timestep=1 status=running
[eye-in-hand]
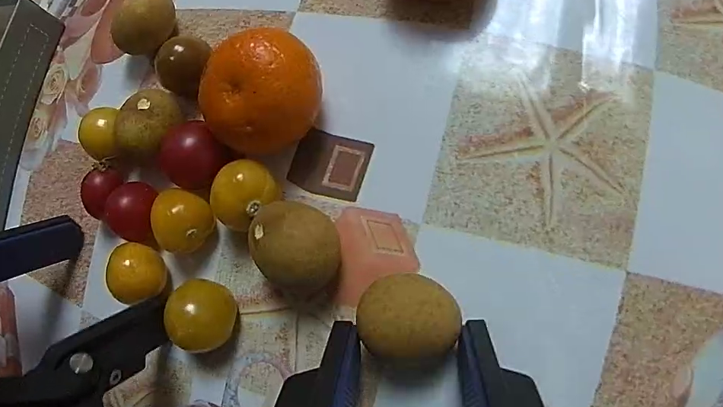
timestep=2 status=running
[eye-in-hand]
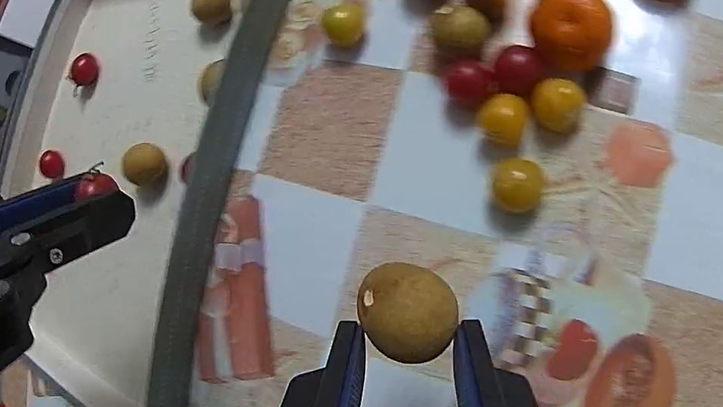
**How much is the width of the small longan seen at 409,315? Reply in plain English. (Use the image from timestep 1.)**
My estimate is 2.7 centimetres.

